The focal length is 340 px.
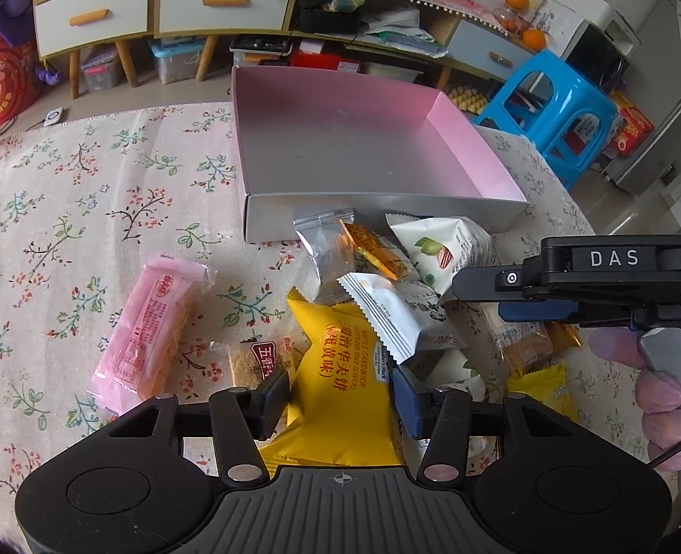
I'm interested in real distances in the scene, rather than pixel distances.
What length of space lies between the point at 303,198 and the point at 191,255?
0.283 ft

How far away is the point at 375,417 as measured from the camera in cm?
12.4

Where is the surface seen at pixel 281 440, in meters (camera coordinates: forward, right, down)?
(0.116, -0.023, 0.063)

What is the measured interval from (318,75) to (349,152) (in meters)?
0.099

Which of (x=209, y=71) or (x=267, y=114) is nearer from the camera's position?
(x=267, y=114)

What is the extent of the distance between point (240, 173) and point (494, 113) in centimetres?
117.4

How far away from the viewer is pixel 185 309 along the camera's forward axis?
175 mm

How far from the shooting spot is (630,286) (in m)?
0.090

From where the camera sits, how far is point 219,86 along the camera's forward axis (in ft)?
2.858

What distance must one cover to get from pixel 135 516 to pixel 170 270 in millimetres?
159

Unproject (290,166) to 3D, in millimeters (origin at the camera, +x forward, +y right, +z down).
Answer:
(273, -42, -94)

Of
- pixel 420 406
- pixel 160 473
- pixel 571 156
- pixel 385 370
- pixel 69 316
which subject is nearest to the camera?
pixel 160 473

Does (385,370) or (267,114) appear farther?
(267,114)

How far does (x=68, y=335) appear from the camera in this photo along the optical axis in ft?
0.523

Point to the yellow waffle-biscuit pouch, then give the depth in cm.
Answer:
(339, 366), 13.4 cm

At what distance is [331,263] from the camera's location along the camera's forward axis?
197 millimetres

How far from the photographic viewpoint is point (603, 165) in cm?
144.5

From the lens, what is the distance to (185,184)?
9.52 inches

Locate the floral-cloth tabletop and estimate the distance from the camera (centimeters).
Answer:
[97,177], 22.3 centimeters
